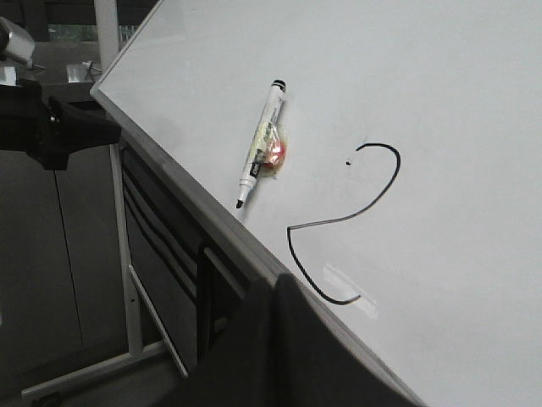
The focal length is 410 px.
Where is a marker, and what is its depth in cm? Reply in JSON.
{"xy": [269, 114], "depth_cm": 39.5}
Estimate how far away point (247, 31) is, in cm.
54.8
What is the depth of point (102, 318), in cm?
116.1
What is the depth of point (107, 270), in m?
1.097
